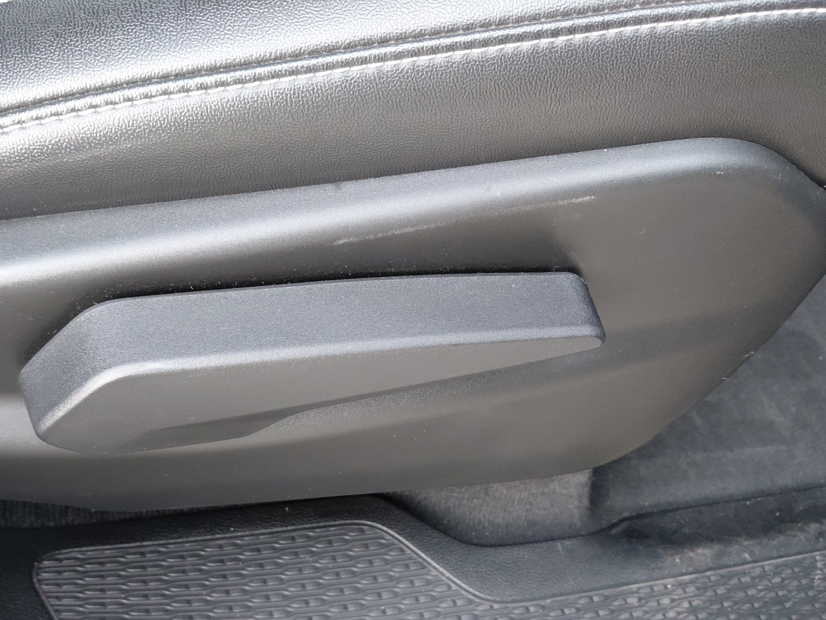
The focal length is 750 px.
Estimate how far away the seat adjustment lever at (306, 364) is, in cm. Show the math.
Edge pixels: (18, 386), (597, 311)
Actual size ≈ 22.3 cm
Size in pixels = √((597 − 18)² + (386 − 311)²) = 584 px
Distance = focal length × actual size / size in pixels = 750 × 22.3 / 584 = 28.6 cm
